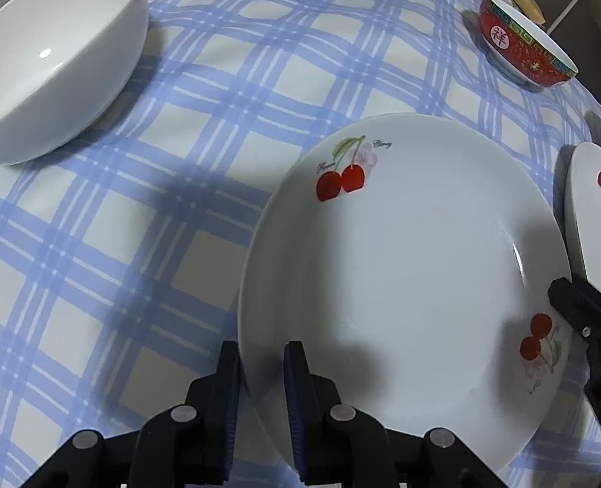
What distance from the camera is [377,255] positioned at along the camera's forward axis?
0.486 ft

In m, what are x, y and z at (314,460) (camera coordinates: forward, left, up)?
(0.062, -0.005, -0.049)

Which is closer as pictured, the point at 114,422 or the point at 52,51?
the point at 114,422

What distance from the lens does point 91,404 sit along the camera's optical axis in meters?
0.108

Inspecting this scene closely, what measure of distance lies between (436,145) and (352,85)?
0.198 ft

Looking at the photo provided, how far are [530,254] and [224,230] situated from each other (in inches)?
6.73

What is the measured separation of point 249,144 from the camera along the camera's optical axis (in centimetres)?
15.3

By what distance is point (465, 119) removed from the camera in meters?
0.185

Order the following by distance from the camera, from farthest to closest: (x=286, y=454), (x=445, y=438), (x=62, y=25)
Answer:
(x=62, y=25), (x=286, y=454), (x=445, y=438)

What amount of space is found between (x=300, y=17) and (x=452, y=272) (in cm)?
18.4

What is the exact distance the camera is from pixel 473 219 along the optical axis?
0.160 metres

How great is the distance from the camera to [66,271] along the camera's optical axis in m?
0.122

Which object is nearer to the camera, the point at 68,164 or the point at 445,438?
the point at 445,438

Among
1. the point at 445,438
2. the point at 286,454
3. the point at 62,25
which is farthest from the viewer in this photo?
the point at 62,25

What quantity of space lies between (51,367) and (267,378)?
10.2 cm

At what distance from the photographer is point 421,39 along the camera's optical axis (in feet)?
0.628

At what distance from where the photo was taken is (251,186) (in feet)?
0.486

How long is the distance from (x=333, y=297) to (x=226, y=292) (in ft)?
0.152

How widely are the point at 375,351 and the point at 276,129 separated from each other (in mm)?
117

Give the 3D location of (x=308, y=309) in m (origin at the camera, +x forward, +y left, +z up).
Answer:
(0.135, -0.004, -0.028)

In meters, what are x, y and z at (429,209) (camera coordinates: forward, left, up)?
(0.156, -0.066, 0.018)

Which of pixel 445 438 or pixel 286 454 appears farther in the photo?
pixel 286 454

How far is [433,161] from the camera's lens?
0.151 metres
